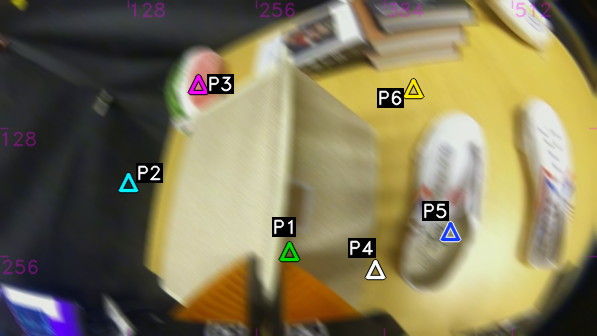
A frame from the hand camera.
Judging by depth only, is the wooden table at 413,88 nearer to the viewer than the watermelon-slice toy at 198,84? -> yes
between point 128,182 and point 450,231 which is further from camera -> point 128,182
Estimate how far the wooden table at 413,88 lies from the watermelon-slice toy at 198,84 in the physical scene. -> 18.5 inches
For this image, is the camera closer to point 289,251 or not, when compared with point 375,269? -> yes
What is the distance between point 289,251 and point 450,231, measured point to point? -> 8.8 inches
